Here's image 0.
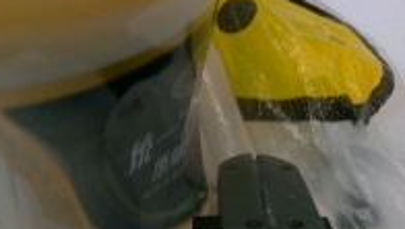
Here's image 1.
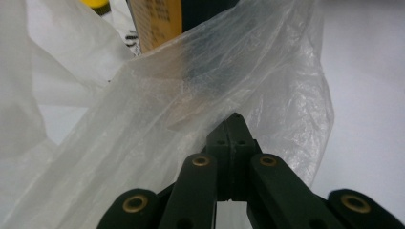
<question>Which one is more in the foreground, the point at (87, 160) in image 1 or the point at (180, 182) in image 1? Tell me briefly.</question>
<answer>The point at (180, 182) in image 1, I think.</answer>
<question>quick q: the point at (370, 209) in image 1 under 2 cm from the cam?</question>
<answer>No.</answer>
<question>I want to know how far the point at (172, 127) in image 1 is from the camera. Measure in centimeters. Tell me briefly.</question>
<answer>About 12.8 cm from the camera.</answer>
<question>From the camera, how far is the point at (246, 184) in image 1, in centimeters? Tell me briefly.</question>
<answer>Estimated at 7.8 cm.</answer>
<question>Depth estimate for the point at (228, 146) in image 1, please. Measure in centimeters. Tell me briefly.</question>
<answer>Depth: 8.0 cm.</answer>
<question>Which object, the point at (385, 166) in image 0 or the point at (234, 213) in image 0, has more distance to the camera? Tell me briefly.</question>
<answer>Looks like the point at (385, 166) in image 0.</answer>
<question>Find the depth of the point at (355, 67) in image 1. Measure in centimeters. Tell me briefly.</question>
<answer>About 18.7 cm.</answer>
